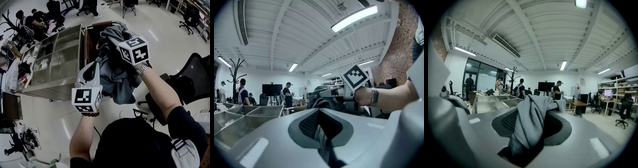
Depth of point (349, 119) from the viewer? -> Around 2.4 inches.
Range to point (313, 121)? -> Around 3.3 inches.
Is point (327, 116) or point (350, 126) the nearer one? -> Point (350, 126).
